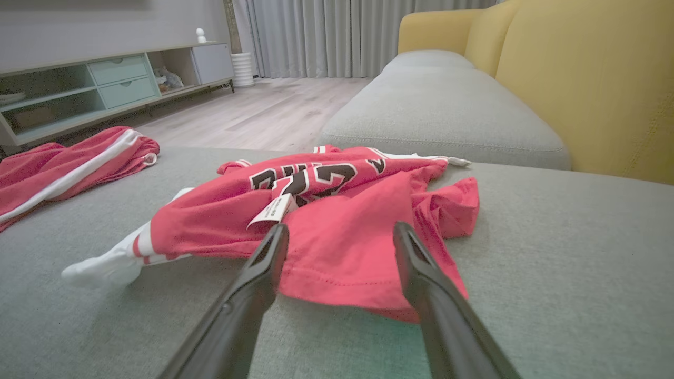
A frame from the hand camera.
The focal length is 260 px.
What distance separates the spot at pixel (244, 55) from the camera? Say it as you would aloud.
ten feet
Where along the depth axis is the spot at pixel (294, 128), counting from the camera? Say it as you would aloud.
six feet
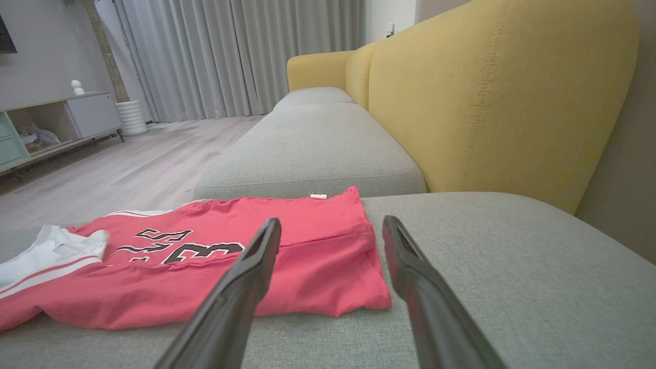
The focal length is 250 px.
What distance separates the spot at pixel (384, 155) from the camera? Say it as you would aloud.
two feet
